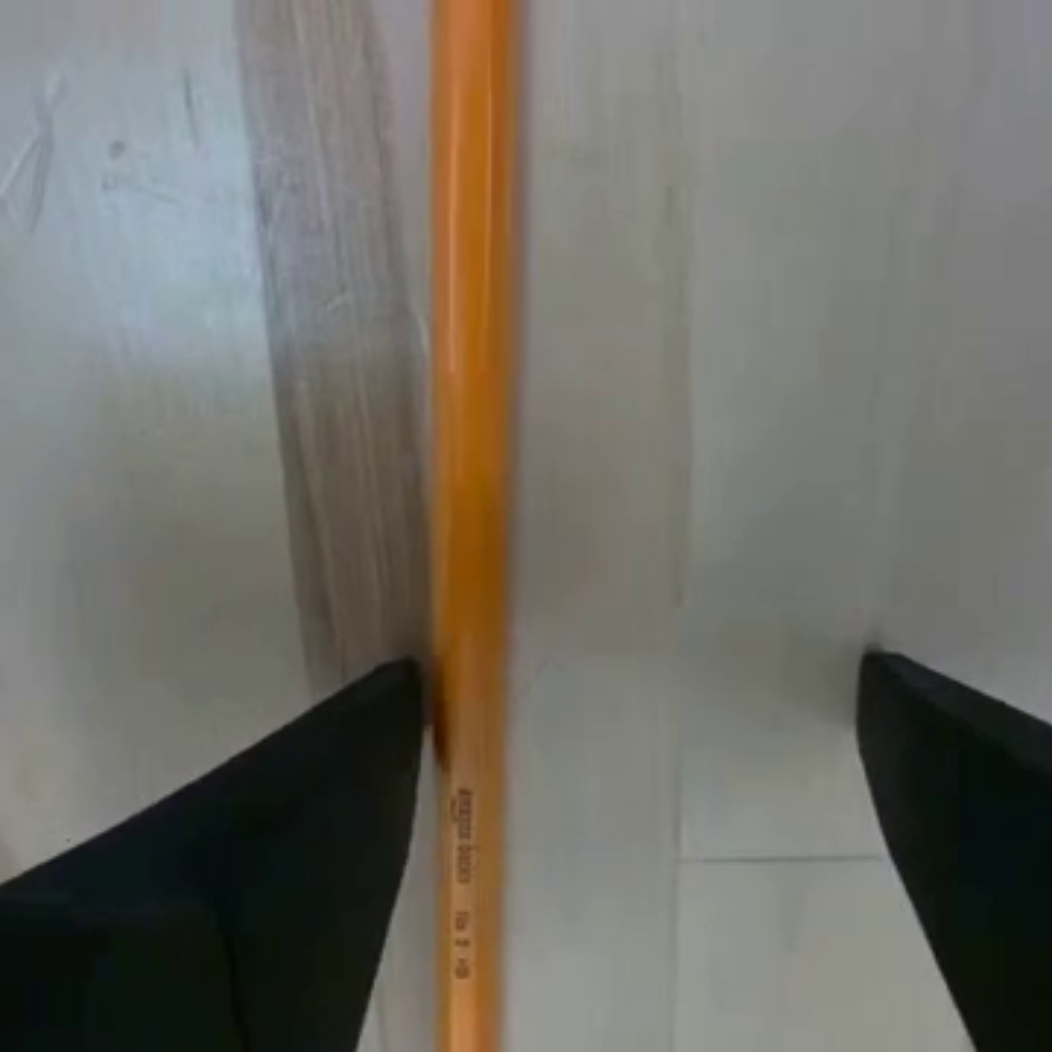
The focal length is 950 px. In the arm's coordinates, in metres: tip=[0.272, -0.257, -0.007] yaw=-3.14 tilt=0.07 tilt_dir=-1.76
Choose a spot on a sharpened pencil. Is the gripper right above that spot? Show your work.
Sharpened pencil: at (471, 527)
Going straight down, the gripper lands at: (634, 700)
Offset right in the picture ≈ -0.018 m
Offset up in the picture ≈ 0.022 m
Picture right, in the arm's axes = (cos(yaw), sin(yaw)) = (cos(-3.14), sin(-3.14)) = (-1.000, -0.002)
Picture up, in the arm's axes = (-sin(yaw), cos(yaw)) = (0.002, -1.000)
Move = offset right × picture right + offset up × picture up = -0.018 × (-1.000, -0.002) + 0.022 × (0.002, -1.000) = (0.018, -0.022) m
New position = tip + move = (0.272, -0.257) + (0.018, -0.022) = (0.290, -0.279) m
Length of the move = √(0.018² + (-0.022)²) = 0.028 m
Lined up (within 0.02 m)? 0.028 ≥ 0.02, so no
